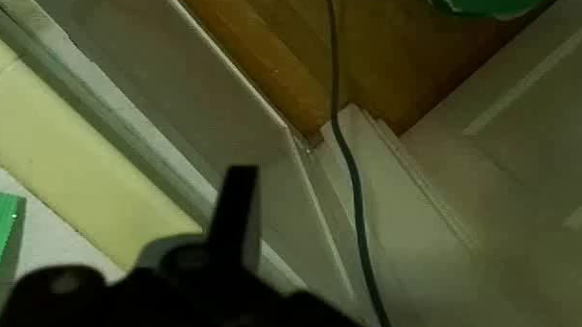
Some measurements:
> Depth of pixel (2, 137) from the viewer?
Pixel (2, 137) is at a depth of 41.0 cm.
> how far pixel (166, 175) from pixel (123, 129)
Between pixel (166, 175) and pixel (123, 129), the distance is 3.9 cm.
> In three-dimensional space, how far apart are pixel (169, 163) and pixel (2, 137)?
Between pixel (169, 163) and pixel (2, 137), the distance is 10.0 cm.
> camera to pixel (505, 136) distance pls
Pixel (505, 136) sits 99.6 cm from the camera.
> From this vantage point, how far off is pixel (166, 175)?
Seen from the camera, pixel (166, 175) lies at a depth of 44.5 cm.
